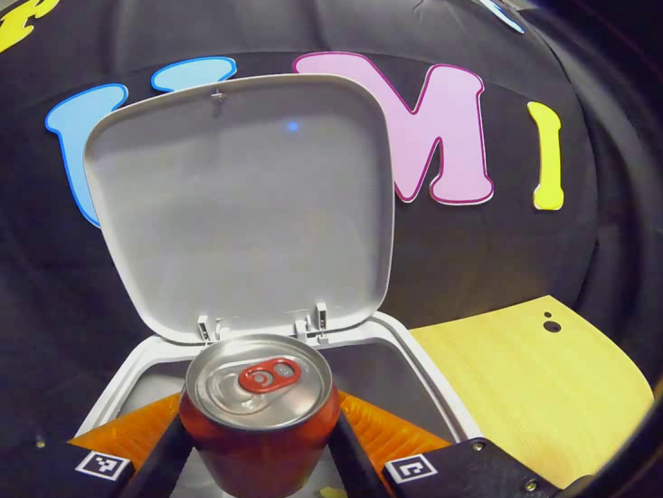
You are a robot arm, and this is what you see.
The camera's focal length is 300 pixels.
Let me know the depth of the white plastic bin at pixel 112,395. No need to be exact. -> 0.12m
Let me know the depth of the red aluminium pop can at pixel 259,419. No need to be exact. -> 0.08m
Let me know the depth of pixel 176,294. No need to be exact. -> 0.18m
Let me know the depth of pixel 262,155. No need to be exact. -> 0.16m
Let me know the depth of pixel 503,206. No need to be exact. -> 0.53m
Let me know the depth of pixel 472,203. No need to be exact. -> 0.52m
